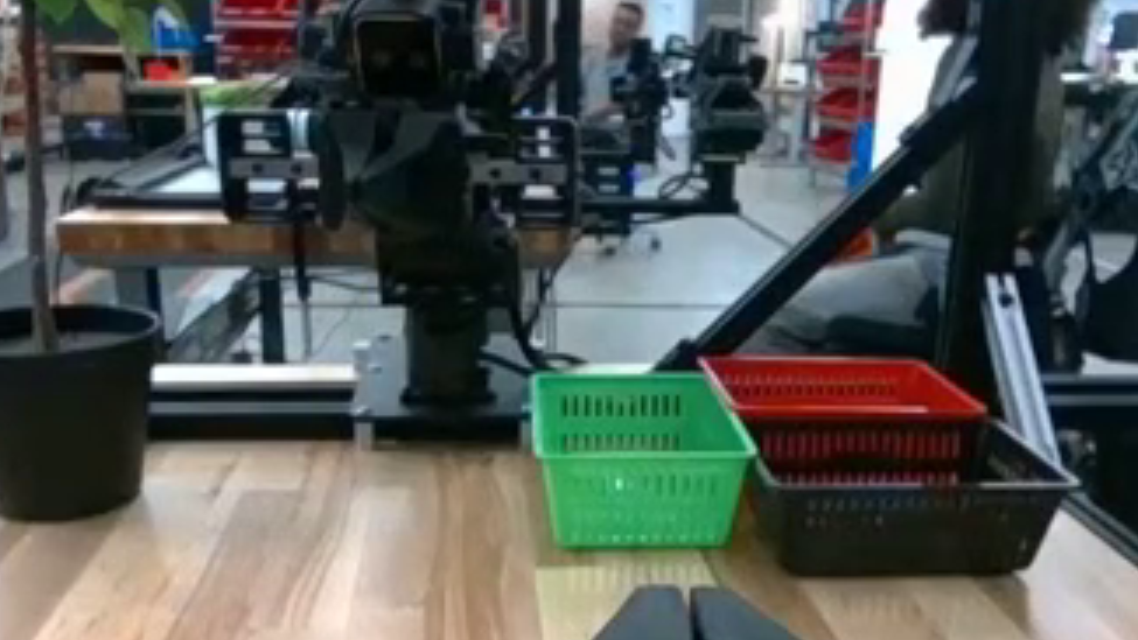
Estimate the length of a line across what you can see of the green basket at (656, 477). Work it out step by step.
Physical span ≈ 11.1 cm
Edge pixels: (540, 461), (751, 461)
Span in pixels = 751 − 540 = 211 px
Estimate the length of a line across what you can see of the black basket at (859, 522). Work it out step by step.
Physical span ≈ 15.9 cm
Edge pixels: (769, 536), (1076, 485)
Span in pixels = √((1076 − 769)² + (536 − 485)²) = 311 px
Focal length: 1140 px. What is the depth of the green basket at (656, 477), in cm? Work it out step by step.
Distance = focal length × physical span ÷ span in pixels = 1140 × 11.1 ÷ 211 = 60.0 cm
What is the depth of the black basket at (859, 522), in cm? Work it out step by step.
Distance = focal length × physical span ÷ span in pixels = 1140 × 15.9 ÷ 311 = 58.3 cm
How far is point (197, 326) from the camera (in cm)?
211.9
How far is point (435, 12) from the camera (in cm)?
60.4
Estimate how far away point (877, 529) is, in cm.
57.9
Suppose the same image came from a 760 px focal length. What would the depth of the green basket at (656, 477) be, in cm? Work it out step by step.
Distance = focal length × physical span ÷ span in pixels = 760 × 11.1 ÷ 211 = 40.0 cm
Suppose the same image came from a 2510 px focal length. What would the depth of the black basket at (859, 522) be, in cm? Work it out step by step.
Distance = focal length × physical span ÷ span in pixels = 2510 × 15.9 ÷ 311 = 128.3 cm
